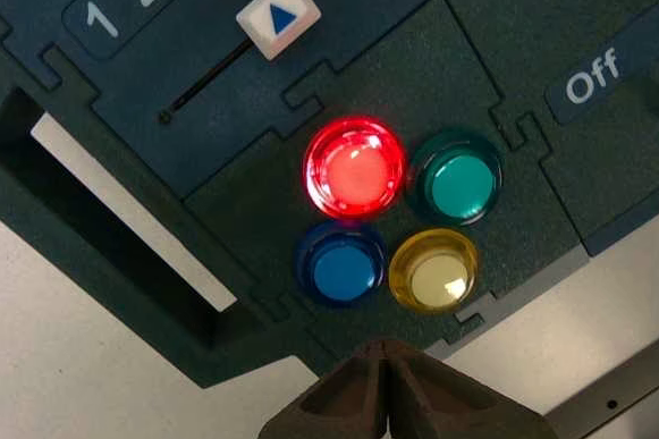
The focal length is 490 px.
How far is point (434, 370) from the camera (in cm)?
10.0
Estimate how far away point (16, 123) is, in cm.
14.9
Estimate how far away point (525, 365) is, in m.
0.314
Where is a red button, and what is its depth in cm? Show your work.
Pixel: (356, 153)
Edge pixels: (304, 167), (404, 167)
Apparent size = 404 - 304 = 100 px
Physical size ≈ 3.1 cm
Depth = focal length * physical size / apparent size = 490 * 3.1 / 100 = 15.2 cm
